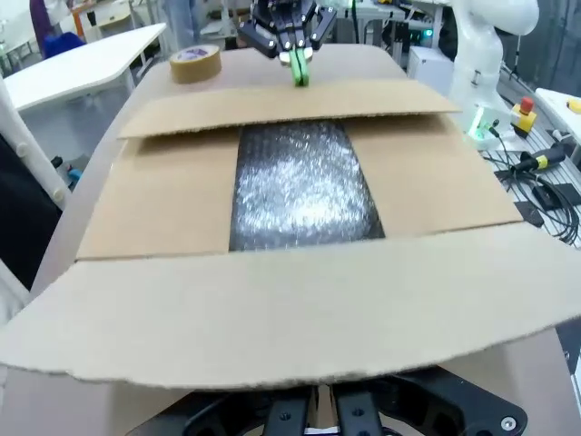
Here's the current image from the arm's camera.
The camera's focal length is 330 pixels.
Operator: Is point [88, 113] nearer the camera than point [105, 262] is?
A. No
B. Yes
Robot: A
Operator: depth from camera for point [196, 185]
A. 54cm
B. 115cm
C. 25cm
Robot: C
Operator: how far away is point [105, 262] from point [524, 162]
A. 77cm
B. 165cm
C. 351cm
Robot: A
Operator: Depth reading at point [59, 144]?
A. 417cm
B. 215cm
Robot: B
Operator: Compare the depth of point [322, 123] and point [420, 42]; which is closer to the camera?
A. point [420, 42]
B. point [322, 123]
Robot: B
Operator: Along the viewing direction, how far away is point [524, 162]?
A. 32cm
B. 59cm
Robot: B
